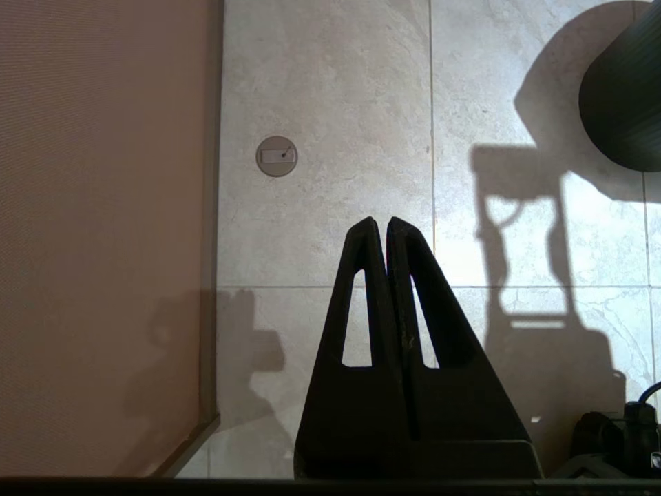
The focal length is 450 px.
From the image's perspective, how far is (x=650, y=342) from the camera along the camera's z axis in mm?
614

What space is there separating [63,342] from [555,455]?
24.12 inches

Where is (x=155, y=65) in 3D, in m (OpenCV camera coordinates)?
(-0.171, -0.178, 0.442)

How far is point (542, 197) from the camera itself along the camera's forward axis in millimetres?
636

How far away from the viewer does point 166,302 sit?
47.1 centimetres

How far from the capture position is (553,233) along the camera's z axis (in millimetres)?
631

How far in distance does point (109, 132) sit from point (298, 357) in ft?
1.23

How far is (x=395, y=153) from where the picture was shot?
2.108ft

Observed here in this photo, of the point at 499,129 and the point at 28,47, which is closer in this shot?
the point at 28,47

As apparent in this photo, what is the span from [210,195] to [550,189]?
0.47 metres

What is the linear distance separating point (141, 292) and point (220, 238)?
0.22 meters

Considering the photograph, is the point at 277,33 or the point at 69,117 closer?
the point at 69,117

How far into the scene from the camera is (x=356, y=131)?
25.39 inches

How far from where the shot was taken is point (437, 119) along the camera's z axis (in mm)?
648

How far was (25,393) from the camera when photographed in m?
0.28

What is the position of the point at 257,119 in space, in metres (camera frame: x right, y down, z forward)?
(-0.106, -0.183, 0.645)

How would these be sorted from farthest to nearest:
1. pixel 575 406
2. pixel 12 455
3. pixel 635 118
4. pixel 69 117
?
pixel 575 406, pixel 635 118, pixel 69 117, pixel 12 455

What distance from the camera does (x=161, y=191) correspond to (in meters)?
0.46

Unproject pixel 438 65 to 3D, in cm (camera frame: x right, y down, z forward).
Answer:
(15.8, -26.8, 65.7)

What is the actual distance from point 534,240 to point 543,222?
0.096 feet

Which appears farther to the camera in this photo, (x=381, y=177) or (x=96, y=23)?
(x=381, y=177)

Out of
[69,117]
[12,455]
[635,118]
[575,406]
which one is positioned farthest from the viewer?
[575,406]

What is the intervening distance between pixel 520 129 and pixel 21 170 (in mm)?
606
